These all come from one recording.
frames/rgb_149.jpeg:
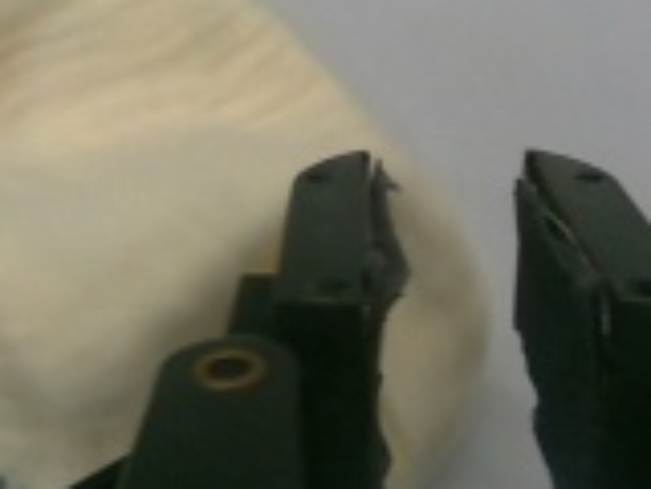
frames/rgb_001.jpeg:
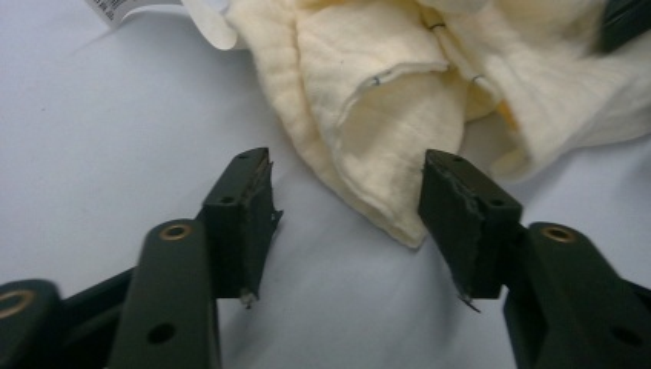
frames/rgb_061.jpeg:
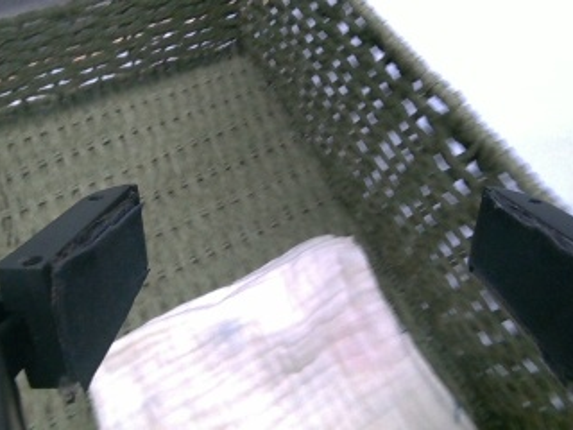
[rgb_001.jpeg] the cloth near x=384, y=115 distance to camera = 4.0 inches.
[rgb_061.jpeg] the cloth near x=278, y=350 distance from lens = 7.0 inches.
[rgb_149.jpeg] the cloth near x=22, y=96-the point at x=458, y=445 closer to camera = The point at x=458, y=445.
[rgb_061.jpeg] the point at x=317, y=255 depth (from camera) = 7.7 inches.
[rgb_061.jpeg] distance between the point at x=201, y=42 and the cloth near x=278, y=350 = 9.3 inches.
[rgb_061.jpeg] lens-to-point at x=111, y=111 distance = 10.9 inches.
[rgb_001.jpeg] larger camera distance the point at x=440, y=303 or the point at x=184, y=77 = The point at x=184, y=77.
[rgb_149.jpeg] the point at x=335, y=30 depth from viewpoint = 7.1 inches.
